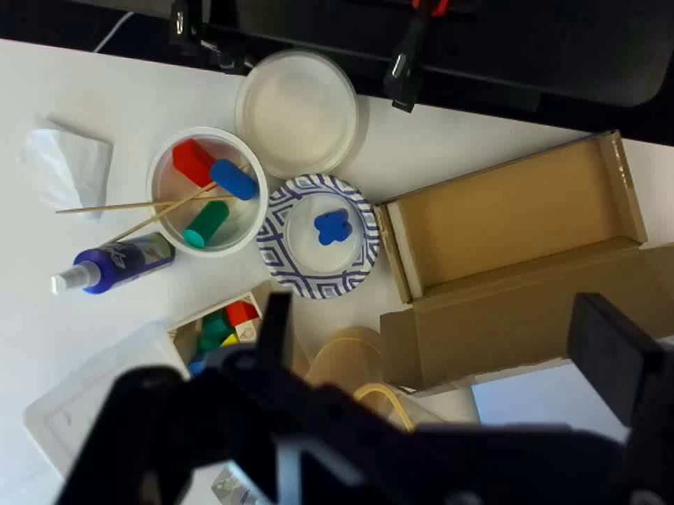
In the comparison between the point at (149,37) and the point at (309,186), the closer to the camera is the point at (309,186).
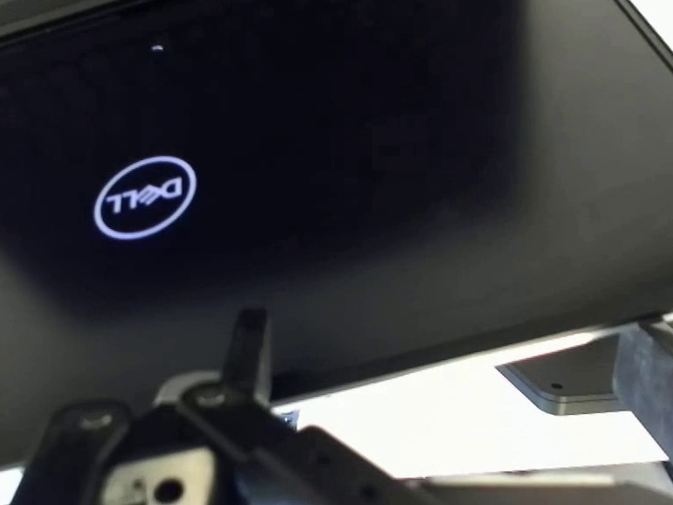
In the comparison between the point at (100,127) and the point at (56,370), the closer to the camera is the point at (56,370).
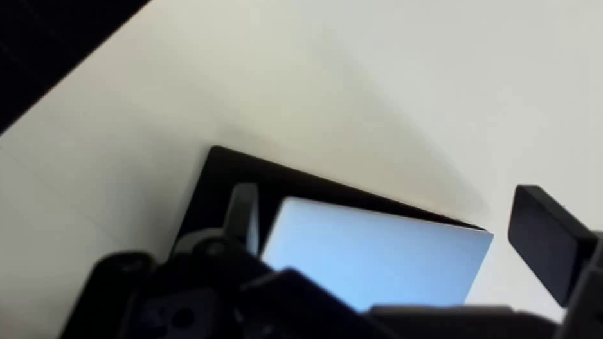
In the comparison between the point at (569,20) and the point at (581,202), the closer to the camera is the point at (569,20).
